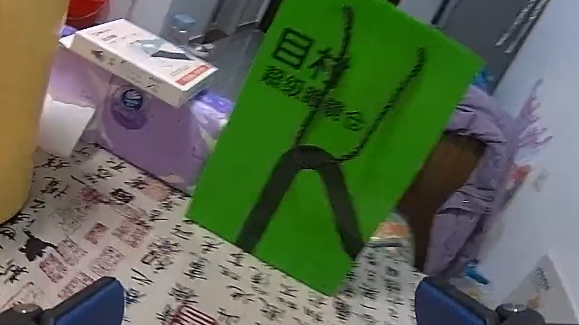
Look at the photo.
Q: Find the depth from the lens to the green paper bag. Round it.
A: Estimated at 15in.
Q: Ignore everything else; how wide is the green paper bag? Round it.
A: About 7in across.
